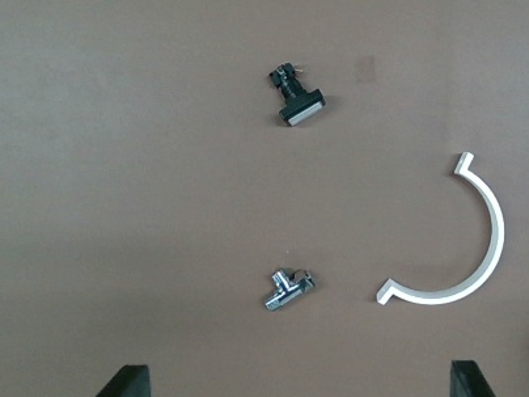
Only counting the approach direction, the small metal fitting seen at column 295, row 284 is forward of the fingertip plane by 395 mm.
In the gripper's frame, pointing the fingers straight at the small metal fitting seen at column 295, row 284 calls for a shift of 35 mm to the left and 86 mm down.
